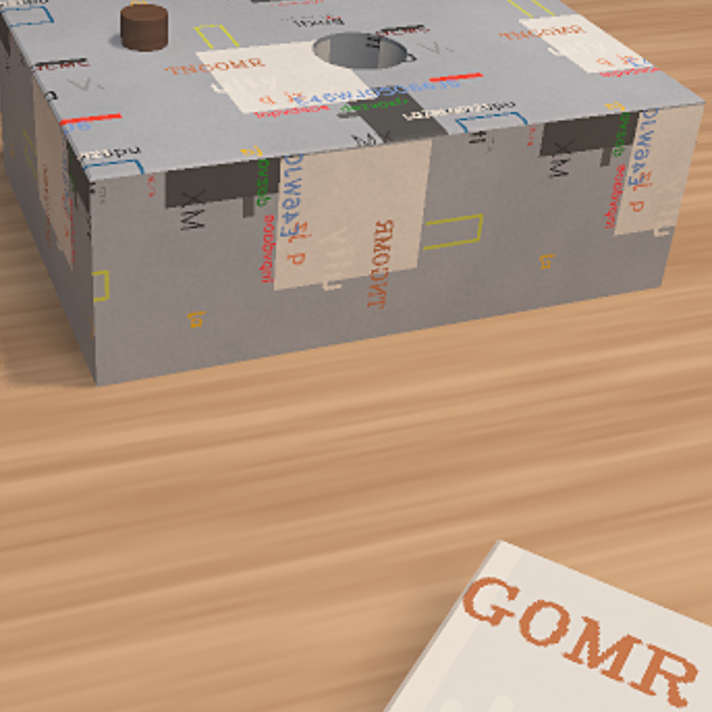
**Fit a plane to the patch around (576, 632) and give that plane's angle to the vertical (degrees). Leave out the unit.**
90

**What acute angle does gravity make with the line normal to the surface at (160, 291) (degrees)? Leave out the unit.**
90

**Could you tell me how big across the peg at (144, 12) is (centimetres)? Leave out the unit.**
0.9

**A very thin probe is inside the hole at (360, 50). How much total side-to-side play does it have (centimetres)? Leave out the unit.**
1.8

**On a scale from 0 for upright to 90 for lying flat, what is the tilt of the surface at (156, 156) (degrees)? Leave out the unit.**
89

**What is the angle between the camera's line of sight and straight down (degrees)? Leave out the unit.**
55

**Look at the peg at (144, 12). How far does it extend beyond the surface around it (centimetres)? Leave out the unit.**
0.6

